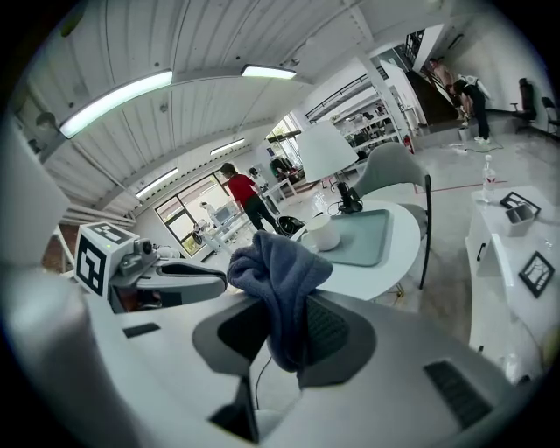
A string stretched from the mug located at (321, 232) to the spot at (299, 111) would measure 539.0 cm.
Taking depth into account, the cloth located at (279, 278) and the spot at (177, 152) are 377.2 cm apart.
A straight line from the spot at (369, 235) to the spot at (339, 215) would be 18.8 cm long.
The spot at (177, 152) and the mug located at (321, 232) differ in depth, and the closer of them is the mug located at (321, 232).
The camera depth at the cloth located at (279, 278) is 9.2 cm.
Between the spot at (311, 223) and the spot at (268, 160), the lens is nearest to the spot at (311, 223).
The estimated depth of the spot at (339, 215) from the camera is 51.9 cm.
The distance from the spot at (311, 223) to the spot at (347, 116) is 365.2 cm.
